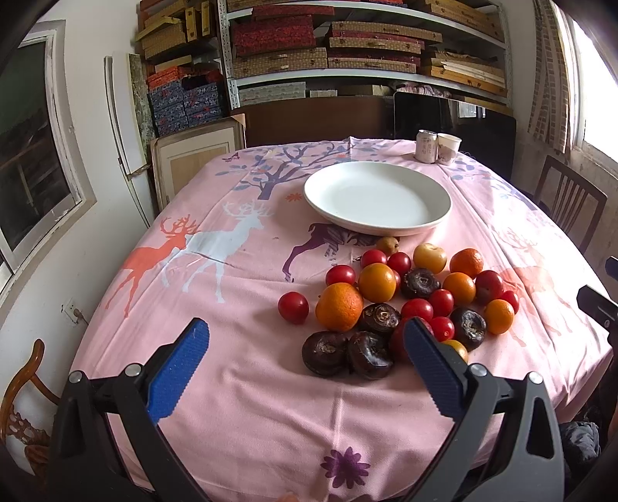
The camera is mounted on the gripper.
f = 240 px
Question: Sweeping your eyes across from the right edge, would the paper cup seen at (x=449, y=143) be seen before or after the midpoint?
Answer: Before

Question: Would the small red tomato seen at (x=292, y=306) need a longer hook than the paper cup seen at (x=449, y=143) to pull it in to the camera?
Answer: No

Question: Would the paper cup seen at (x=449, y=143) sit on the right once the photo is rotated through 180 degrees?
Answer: No

